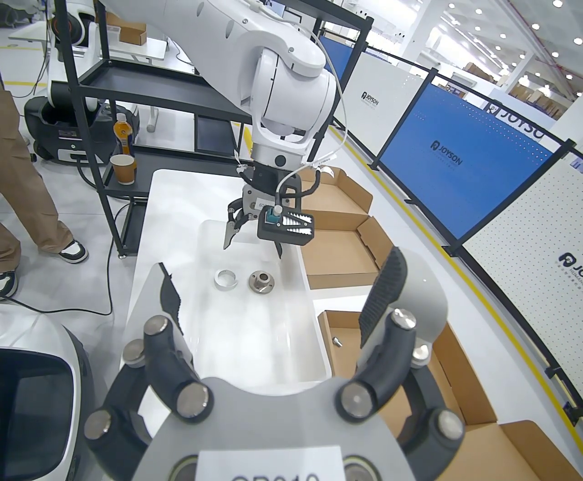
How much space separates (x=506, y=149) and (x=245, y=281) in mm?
2172

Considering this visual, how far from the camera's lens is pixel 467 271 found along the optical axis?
168.2cm

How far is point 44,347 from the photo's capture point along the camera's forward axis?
469 millimetres

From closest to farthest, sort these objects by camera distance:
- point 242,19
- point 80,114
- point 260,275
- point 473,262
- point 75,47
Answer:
point 242,19, point 260,275, point 80,114, point 75,47, point 473,262

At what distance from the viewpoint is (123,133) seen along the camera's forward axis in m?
0.781

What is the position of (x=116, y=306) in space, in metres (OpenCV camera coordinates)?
(-0.634, 0.274, 0.847)

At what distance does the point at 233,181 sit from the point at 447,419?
669 mm

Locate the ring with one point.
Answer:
(226,278)

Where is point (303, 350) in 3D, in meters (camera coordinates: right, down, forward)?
(0.038, 0.193, 0.367)

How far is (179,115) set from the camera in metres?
1.896

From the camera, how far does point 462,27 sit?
2.625 m

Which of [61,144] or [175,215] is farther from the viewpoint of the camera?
[61,144]

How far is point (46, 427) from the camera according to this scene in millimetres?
415

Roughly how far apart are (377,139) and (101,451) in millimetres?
3013

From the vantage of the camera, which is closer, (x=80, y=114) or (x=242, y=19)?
(x=242, y=19)

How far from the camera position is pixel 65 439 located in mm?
417

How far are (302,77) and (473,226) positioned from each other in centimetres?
213.7

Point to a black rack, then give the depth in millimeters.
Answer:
(123,168), 775 millimeters

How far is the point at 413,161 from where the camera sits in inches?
86.67
